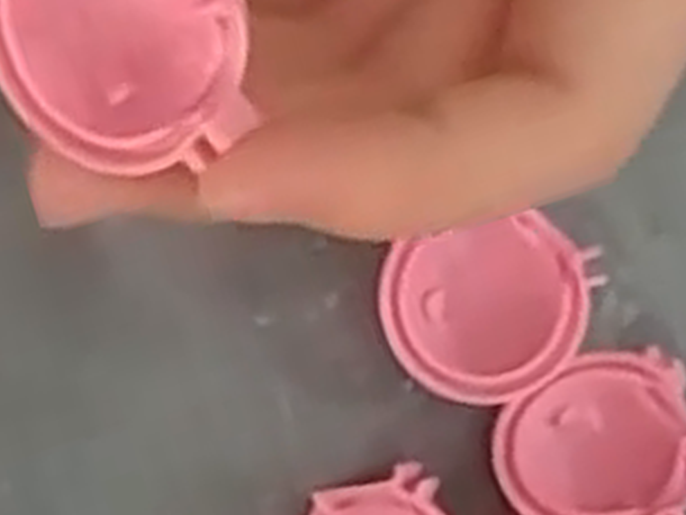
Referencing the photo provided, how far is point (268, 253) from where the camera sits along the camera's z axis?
244mm

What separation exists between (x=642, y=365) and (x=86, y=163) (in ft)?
0.328

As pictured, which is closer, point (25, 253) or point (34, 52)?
point (34, 52)

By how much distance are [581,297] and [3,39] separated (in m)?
0.096

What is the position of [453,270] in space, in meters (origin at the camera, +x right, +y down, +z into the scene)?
(0.016, 0.002, 0.233)

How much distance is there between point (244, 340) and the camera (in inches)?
9.55

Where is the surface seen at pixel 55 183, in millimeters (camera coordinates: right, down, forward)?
(-31, -8, 167)

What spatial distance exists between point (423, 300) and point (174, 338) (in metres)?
0.040

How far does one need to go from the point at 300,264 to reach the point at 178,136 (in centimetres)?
8.9

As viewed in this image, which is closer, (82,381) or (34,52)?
(34,52)

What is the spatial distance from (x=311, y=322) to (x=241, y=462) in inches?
0.93

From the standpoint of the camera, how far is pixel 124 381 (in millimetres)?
242

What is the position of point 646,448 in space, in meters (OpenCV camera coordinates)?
(0.044, 0.028, 0.228)

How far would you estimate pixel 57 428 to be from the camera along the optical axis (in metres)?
0.242

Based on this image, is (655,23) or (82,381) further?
(82,381)

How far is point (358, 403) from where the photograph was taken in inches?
9.41

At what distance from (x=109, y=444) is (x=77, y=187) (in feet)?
0.272

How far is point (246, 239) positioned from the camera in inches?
9.63

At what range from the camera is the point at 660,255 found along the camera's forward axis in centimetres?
24.0

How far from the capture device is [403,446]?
0.778ft

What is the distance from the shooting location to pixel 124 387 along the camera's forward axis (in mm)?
242
